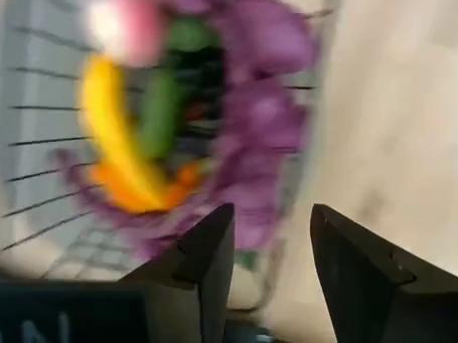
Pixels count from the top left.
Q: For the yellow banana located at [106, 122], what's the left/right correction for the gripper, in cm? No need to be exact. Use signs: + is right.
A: -14
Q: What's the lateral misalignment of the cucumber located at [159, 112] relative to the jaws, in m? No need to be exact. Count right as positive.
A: -0.09
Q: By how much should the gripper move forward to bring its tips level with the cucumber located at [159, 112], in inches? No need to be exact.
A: 8
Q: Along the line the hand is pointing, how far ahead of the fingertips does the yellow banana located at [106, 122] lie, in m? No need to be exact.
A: 0.19
